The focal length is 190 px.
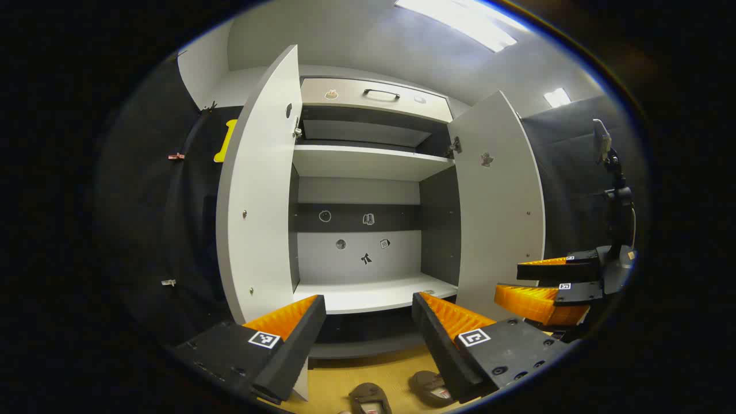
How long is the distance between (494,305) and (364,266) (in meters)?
0.475

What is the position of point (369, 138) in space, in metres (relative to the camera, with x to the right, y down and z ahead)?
(0.009, -0.327, 0.687)

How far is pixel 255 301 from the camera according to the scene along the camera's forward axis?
170mm

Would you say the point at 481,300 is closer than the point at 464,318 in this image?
No

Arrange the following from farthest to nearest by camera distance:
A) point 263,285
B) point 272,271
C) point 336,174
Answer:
point 336,174 → point 272,271 → point 263,285

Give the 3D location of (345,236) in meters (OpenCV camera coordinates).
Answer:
(-0.078, 0.107, 0.659)

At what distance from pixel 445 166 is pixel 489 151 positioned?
0.184 meters

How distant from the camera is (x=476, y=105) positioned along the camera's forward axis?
377 mm

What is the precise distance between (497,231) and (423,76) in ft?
6.720

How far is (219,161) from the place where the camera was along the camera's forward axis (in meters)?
0.696

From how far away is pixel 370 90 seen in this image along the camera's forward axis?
46.4 centimetres

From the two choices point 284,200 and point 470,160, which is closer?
point 284,200

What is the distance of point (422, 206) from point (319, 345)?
0.682 metres

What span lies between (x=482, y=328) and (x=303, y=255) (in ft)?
2.094

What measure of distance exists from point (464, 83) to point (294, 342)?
247.5cm

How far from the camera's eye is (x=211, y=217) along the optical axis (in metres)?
0.662

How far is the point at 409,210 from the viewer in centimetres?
71.8

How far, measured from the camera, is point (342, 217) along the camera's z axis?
665 millimetres

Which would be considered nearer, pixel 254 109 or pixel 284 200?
pixel 254 109

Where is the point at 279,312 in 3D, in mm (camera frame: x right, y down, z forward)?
(-66, 87, 106)

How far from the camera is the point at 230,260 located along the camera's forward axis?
0.134m

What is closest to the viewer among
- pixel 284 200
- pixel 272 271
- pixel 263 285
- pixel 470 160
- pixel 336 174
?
pixel 263 285

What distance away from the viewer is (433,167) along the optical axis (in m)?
0.564
